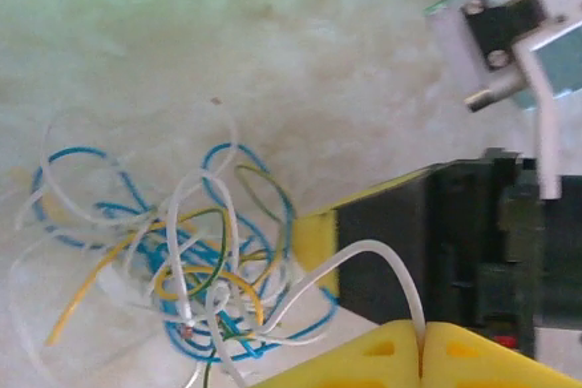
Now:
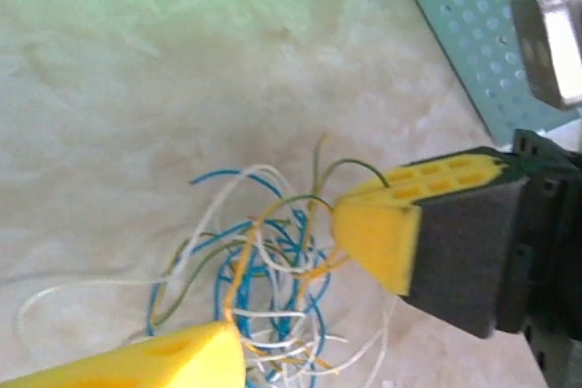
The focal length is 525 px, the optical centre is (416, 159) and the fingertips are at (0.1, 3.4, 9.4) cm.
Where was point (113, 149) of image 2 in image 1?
[80, 163]
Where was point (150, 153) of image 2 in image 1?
[121, 163]
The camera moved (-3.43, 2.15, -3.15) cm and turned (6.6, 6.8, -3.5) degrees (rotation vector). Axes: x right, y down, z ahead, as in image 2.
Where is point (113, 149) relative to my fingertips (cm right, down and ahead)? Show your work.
Match in image 1: (80, 163)
Lens distortion: small
Corrected for the turn = (80, 163) rotated by (-6.6, -6.8, 3.5) degrees = (-19, 202)
Shift in x = -19 - 113 = -132 px
Pixels from centre = -19 - 416 = -435 px
Depth = (focal length · move right - pixels from centre · move ahead) / shift = (525 · (-3.43) - (-435) · (-3.15)) / (-132) = (-1800.75 - 1370.25) / (-132) = -3171 / (-132) = 24.0 cm
Right of the camera ≈ -14.0 cm
Down from the camera ≈ -0.5 cm
From the fingertips = (right, down, depth) - fingertips = (-14.0, -0.5, 24.0) - (0.1, 3.4, 9.4) = (-14.1, -3.9, 14.6) cm
Would closing now pinch that exact spot? no
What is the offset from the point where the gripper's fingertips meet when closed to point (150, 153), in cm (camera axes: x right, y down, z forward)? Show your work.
Match in image 1: (121, 163)
Lens distortion: small
Corrected for the turn = (121, 163) rotated by (-6.6, -6.8, 3.5) degrees = (29, 205)
Shift in x = 29 - 150 = -121 px
Pixels from centre = 29 - 416 = -387 px
Depth = (focal length · move right - pixels from centre · move ahead) / shift = (525 · (-3.43) - (-387) · (-3.15)) / (-121) = (-1800.75 - 1219.05) / (-121) = -3019.8 / (-121) = 25.0 cm
Right of the camera = (x - centre x) · depth / focal length = (150 - 416) · 25.0 / 525 = -12.7 cm
Down from the camera = (y - centre y) · depth / focal length = (153 - 159) · 25.0 / 525 = -0.3 cm
From the fingertips = (right, down, depth) - fingertips = (-12.7, -0.3, 25.0) - (0.1, 3.4, 9.4) = (-12.8, -3.7, 15.6) cm
Would closing now pinch that exact spot? no
